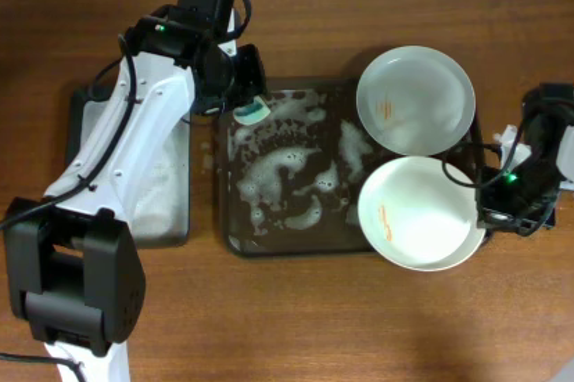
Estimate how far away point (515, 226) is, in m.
0.81
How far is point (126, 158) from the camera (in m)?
0.52
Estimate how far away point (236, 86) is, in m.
0.76
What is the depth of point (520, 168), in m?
0.78
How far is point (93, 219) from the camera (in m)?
0.48
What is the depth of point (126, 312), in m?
0.52
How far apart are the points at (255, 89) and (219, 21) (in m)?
0.11
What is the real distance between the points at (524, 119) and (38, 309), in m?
0.59
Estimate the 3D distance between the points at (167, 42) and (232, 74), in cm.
15.2
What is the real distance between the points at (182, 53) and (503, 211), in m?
0.46
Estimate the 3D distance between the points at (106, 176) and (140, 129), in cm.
5.5
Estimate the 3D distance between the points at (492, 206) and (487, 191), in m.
0.02
